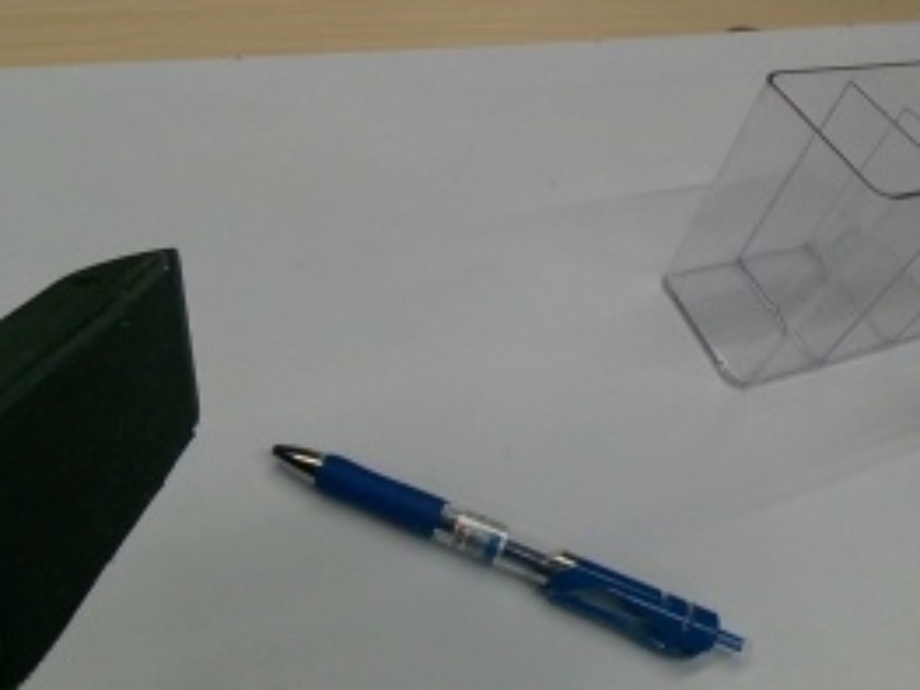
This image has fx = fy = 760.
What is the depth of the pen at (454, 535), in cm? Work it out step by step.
Physical span ≈ 14.7 cm
Endpoints: (283, 464), (732, 651)
Span in the image = √((732 − 283)² + (651 − 464)²) = 486 px
Distance = focal length × physical span / span in the image = 760 × 14.7 / 486 = 23.0 cm
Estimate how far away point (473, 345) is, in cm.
28.1
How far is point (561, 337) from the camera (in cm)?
29.1
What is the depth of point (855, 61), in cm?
49.0
